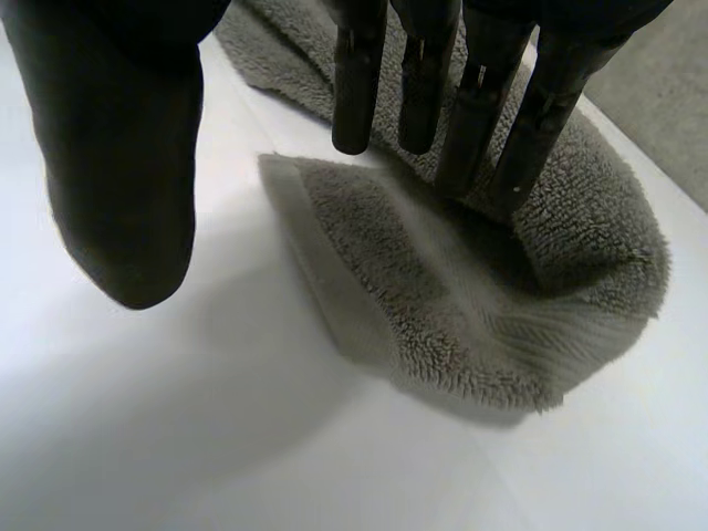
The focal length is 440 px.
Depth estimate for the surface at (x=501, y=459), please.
Maybe 17.7cm.
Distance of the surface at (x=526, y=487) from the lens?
The camera is 17.2cm from the surface at (x=526, y=487).
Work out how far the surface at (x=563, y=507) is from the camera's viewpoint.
Estimated at 17.4cm.
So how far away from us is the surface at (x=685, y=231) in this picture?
Maybe 46.7cm.
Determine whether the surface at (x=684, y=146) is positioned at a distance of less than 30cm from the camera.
no
